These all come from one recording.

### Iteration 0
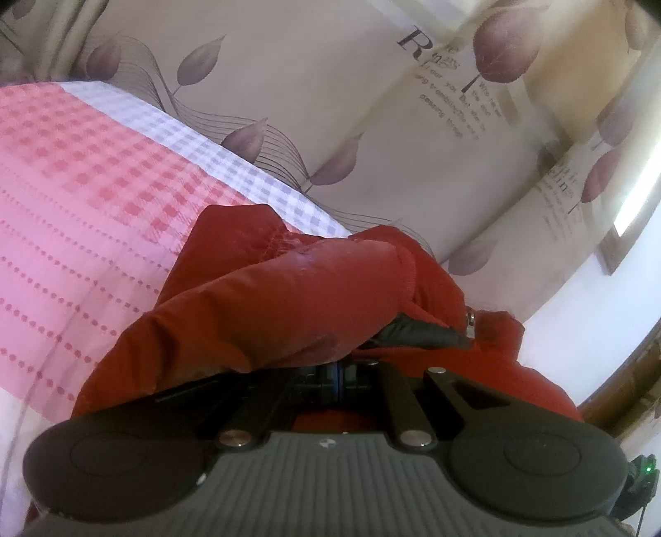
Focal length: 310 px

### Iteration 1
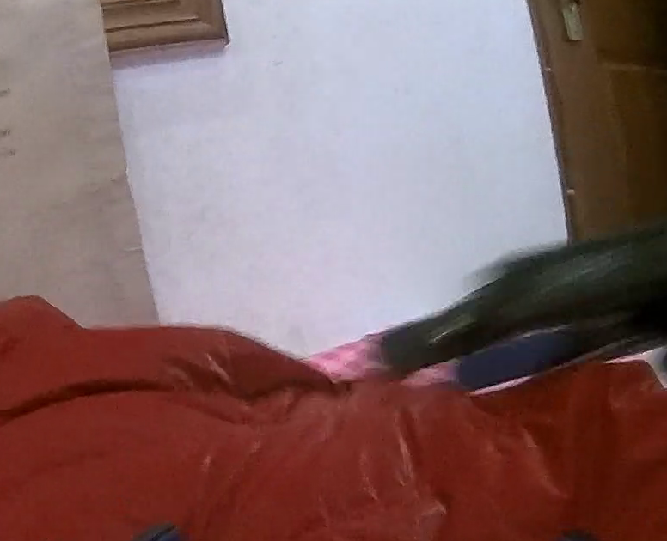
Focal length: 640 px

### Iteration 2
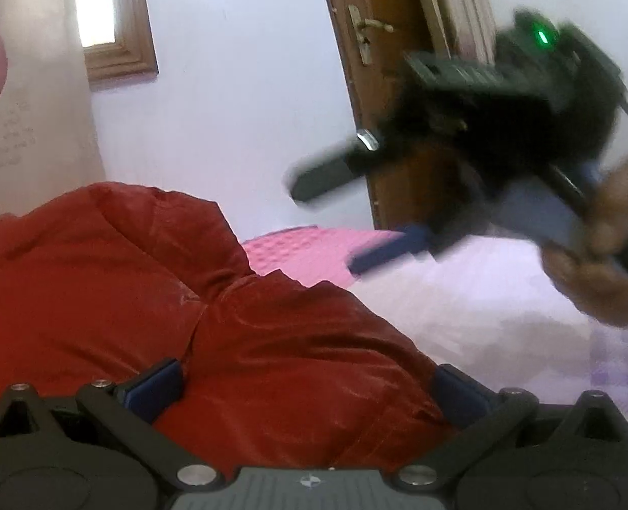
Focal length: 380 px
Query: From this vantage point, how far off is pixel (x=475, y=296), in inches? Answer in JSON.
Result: {"result_in": 12.9}
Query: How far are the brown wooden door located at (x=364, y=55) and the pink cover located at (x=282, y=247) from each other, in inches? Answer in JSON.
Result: {"result_in": 25.1}
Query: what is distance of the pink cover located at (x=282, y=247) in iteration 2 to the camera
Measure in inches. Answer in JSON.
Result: {"result_in": 22.4}
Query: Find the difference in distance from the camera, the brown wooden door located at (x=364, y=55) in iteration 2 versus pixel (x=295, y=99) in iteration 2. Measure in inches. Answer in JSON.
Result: {"result_in": 5.9}
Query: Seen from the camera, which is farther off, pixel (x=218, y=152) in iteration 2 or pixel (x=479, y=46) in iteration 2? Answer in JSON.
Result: {"result": "pixel (x=479, y=46) in iteration 2"}
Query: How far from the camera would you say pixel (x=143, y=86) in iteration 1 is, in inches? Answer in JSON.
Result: {"result_in": 21.5}
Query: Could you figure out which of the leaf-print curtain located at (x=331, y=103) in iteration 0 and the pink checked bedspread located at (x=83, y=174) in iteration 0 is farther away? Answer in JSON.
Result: {"result": "leaf-print curtain"}
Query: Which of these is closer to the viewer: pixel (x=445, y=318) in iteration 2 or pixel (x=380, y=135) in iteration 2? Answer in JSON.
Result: {"result": "pixel (x=380, y=135) in iteration 2"}
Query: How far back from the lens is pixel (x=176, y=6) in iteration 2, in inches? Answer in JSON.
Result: {"result_in": 21.0}
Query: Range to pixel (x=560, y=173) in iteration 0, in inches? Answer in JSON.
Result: {"result_in": 13.7}
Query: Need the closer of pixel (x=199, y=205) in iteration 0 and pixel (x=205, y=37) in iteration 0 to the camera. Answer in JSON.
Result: {"result": "pixel (x=199, y=205) in iteration 0"}
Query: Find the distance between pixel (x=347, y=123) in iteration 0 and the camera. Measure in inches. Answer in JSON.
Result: {"result_in": 15.0}
